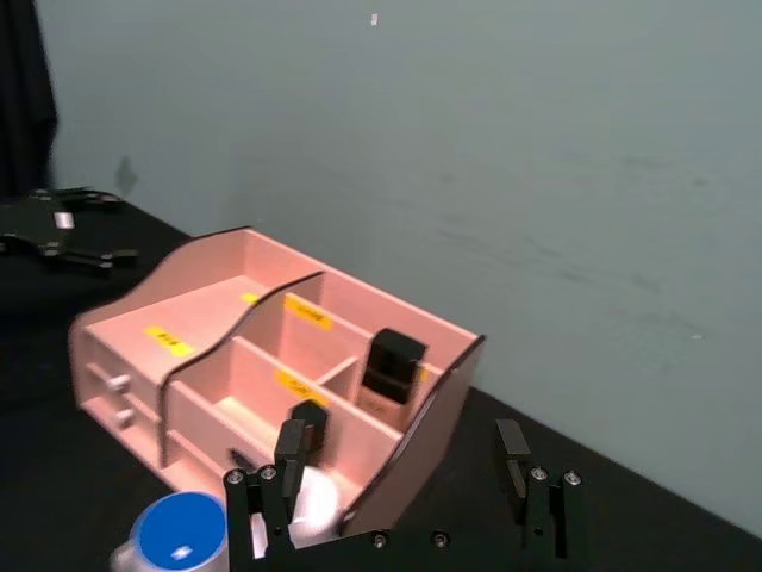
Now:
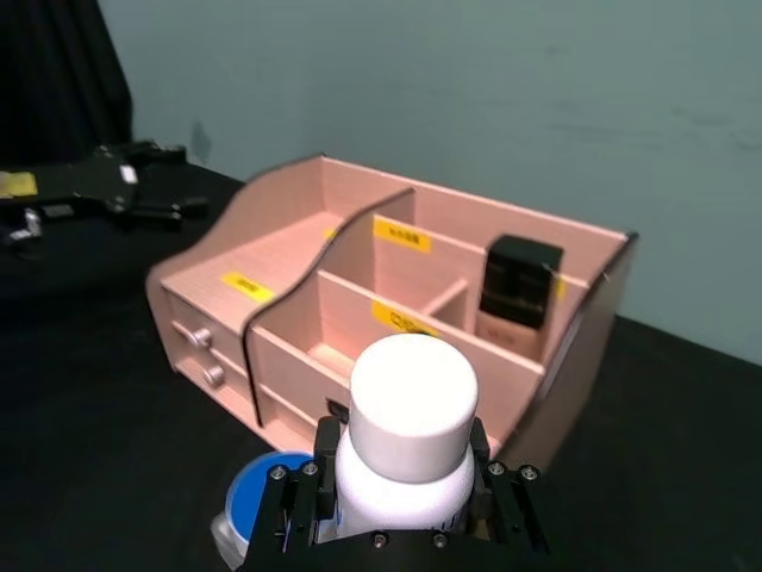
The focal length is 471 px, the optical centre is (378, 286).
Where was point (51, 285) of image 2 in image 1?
out of view
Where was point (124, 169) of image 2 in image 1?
[61, 215]
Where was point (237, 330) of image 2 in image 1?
[157, 381]
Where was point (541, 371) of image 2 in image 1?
[398, 438]
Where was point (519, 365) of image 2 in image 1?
[383, 432]
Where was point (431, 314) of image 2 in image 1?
[323, 383]
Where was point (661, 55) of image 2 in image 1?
[520, 198]
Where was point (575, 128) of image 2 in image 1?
[458, 237]
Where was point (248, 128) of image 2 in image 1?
[178, 175]
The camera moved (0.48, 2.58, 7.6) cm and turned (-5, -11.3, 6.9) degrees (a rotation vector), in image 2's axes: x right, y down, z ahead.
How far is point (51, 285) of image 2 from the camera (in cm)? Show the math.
Match in image 1: out of view, so can't triangulate
Depth by eye: about 50.0 cm
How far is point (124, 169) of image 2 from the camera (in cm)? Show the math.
Match in image 1: (61, 215)
Lens distortion: small
Without the rotation = (61, 215) rotated by (5, 11.3, -6.9) degrees = (171, 212)
Disparity in x = 171 - 124 = 47 px
Pixels from centre = 171 - 378 = -207 px
Depth = (focal length * move right - pixels from centre * move ahead) / disparity = (471 * 0.48 - (-207) * 7.6) / 47 = (226.08 - (-1573.2)) / 47 = 1799.28 / 47 = 38.3 cm
